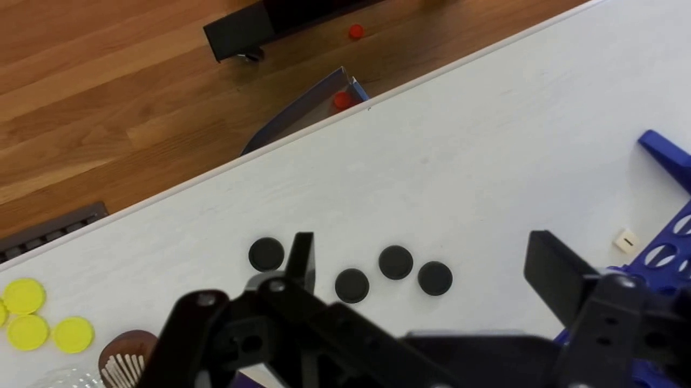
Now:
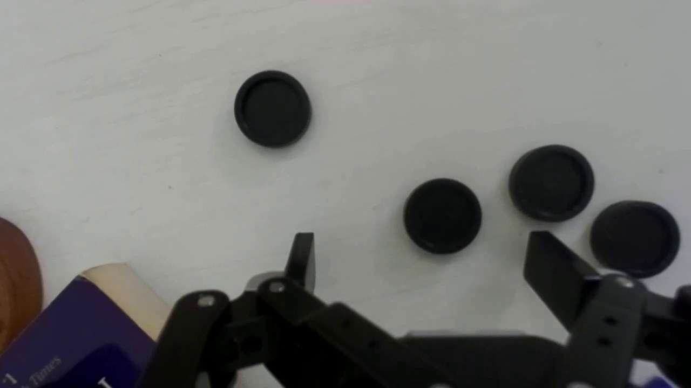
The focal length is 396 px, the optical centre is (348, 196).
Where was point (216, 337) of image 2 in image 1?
on the gripper
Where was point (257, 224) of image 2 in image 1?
hidden
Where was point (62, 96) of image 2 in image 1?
[164, 265]
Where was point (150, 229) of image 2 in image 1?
hidden
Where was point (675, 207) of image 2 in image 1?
[450, 260]
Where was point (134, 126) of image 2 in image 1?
[203, 272]
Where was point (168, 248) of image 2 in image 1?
hidden
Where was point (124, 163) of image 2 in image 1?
hidden
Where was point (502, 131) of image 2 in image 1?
[373, 242]
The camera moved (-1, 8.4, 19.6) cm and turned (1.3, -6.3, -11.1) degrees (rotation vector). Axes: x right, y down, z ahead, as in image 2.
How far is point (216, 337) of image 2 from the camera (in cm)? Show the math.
Same point in image 1: it moves with the camera, so can't triangulate
Depth by eye ~ 9.7 cm
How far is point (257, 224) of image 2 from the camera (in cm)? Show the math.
Same point in image 1: hidden, so can't triangulate
Depth by eye ~ 17.0 cm
